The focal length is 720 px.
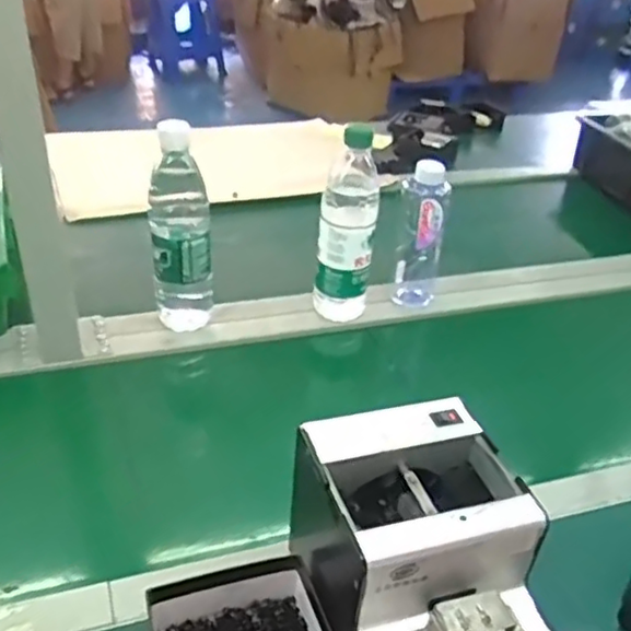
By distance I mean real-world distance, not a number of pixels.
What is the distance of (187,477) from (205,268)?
0.31 meters

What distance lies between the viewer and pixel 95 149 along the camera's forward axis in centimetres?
120.5

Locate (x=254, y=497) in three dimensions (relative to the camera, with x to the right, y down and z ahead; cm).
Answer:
(-8.5, 25.1, 97.7)

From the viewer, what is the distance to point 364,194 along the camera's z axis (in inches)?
32.53

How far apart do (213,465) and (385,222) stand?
39.2 cm

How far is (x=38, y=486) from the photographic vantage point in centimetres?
89.9

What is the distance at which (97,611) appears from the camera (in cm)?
52.3

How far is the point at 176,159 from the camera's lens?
2.517 feet

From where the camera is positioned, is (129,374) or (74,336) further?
(129,374)

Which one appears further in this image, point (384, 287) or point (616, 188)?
point (616, 188)

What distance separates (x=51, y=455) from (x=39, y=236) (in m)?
0.31

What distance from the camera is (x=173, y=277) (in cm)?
80.7

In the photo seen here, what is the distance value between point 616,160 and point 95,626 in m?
1.14

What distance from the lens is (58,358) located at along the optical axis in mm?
785

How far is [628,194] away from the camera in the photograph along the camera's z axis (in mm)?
1281

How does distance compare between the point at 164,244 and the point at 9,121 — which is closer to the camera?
the point at 9,121

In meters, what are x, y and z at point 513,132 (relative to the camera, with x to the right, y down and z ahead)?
(0.493, -0.450, 1.846)

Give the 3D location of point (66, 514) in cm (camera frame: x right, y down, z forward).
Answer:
(-33.0, 26.3, 93.6)

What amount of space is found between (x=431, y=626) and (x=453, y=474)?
11.8cm

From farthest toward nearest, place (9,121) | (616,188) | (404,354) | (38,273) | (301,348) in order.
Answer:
1. (616,188)
2. (404,354)
3. (301,348)
4. (38,273)
5. (9,121)

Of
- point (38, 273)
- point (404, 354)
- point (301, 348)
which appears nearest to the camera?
point (38, 273)

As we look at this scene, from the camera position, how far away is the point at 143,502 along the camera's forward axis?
0.96 m

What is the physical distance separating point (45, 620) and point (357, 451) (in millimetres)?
267
